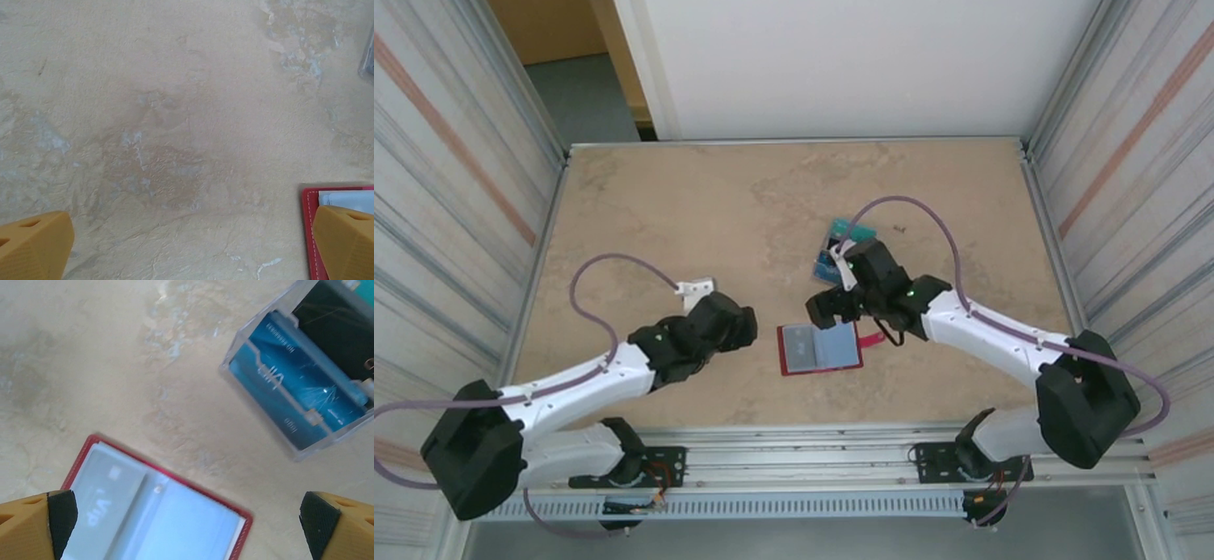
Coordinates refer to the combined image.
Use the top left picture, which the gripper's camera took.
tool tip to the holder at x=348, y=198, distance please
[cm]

15.3

